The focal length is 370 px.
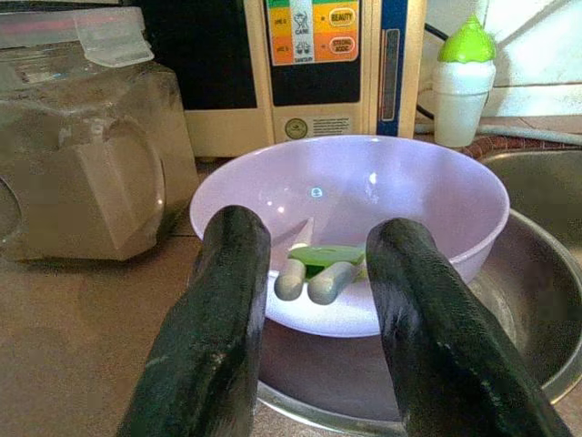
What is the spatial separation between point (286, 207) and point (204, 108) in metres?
0.139

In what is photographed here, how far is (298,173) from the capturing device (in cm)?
23.6

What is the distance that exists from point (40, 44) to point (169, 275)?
140mm

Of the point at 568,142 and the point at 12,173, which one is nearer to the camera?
the point at 12,173

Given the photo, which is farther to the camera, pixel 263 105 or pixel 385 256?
pixel 263 105

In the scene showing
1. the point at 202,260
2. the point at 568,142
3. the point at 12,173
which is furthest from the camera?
the point at 568,142

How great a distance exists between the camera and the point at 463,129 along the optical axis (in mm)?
357

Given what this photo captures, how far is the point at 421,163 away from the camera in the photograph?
21.2 centimetres

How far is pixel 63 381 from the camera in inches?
6.79

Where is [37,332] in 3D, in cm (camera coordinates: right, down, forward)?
(-14.2, 6.3, 20.0)

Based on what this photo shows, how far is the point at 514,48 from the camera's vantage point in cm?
40.7

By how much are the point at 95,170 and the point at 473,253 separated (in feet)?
0.634

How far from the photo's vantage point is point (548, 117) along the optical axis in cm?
42.8

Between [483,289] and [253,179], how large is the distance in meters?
0.142

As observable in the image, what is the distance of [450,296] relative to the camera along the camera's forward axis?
66mm

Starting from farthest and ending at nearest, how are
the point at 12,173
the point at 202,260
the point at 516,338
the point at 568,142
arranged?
1. the point at 568,142
2. the point at 12,173
3. the point at 516,338
4. the point at 202,260

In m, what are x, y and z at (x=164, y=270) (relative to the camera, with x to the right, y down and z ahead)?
(-0.085, 0.034, 0.236)

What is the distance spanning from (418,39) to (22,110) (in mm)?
260

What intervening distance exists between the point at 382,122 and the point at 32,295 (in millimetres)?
279

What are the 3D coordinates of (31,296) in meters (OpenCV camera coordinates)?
(-0.164, 0.048, 0.225)

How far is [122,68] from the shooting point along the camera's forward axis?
20.2 cm

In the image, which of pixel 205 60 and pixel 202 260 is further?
pixel 205 60

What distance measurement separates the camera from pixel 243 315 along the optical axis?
0.061m
